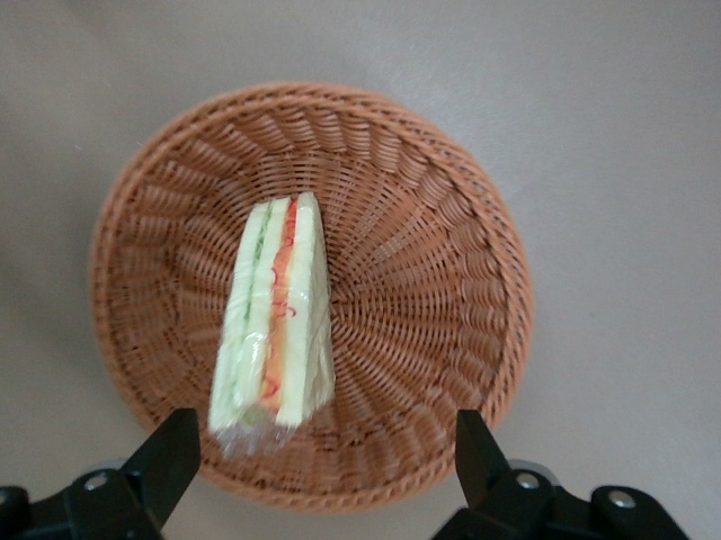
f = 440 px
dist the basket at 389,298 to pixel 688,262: 21.6 centimeters
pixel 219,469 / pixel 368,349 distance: 14.2 centimeters
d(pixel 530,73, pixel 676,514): 36.7 centimeters
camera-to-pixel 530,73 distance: 29.1 centimeters
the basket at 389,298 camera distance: 31.8 centimeters
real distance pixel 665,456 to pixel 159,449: 38.4 centimeters
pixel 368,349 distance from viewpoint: 32.9 centimeters
